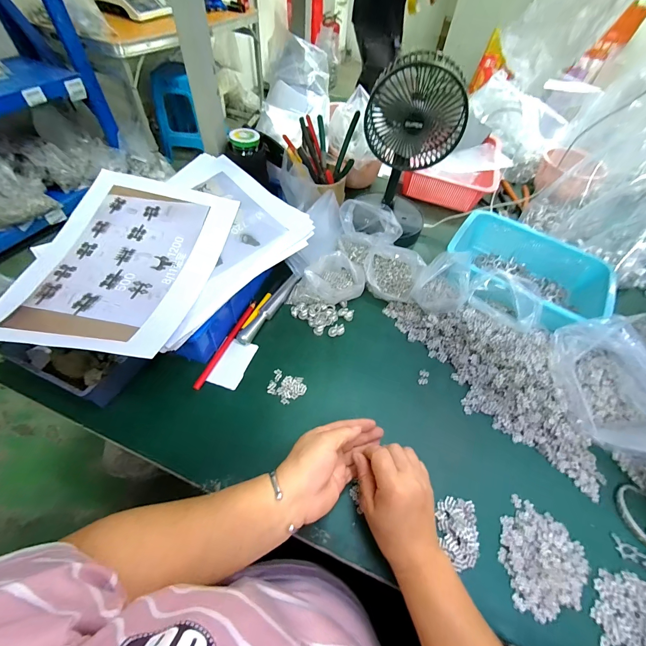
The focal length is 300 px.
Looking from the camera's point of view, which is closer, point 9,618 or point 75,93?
point 9,618

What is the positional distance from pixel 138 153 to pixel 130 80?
0.320m

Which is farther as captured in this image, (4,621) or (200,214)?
(200,214)

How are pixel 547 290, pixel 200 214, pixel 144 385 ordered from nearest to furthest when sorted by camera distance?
pixel 144 385 → pixel 200 214 → pixel 547 290

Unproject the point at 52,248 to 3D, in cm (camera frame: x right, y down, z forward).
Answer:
(-35.3, -9.7, 40.0)

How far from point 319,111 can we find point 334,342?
490mm

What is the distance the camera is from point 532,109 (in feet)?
2.574

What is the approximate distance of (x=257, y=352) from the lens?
17.84 inches

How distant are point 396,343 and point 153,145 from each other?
1879mm

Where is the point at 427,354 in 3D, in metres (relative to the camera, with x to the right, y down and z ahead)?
(0.166, 0.050, 0.478)

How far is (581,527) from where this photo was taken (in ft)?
1.139

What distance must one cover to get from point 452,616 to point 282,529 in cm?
16.2

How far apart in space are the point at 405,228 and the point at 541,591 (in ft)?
1.863

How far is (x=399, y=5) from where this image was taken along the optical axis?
4.935ft

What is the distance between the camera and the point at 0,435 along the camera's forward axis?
1083 millimetres

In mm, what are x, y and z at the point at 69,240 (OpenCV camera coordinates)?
(-339, -110, 409)

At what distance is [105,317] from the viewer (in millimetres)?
350

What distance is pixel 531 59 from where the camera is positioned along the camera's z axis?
0.303 meters

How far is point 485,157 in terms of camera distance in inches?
28.51

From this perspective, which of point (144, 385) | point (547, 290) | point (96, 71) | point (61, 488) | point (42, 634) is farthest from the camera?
point (96, 71)

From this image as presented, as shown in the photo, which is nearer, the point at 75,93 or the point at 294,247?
the point at 294,247

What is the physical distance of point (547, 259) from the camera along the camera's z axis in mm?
612

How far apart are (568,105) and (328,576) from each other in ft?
3.884
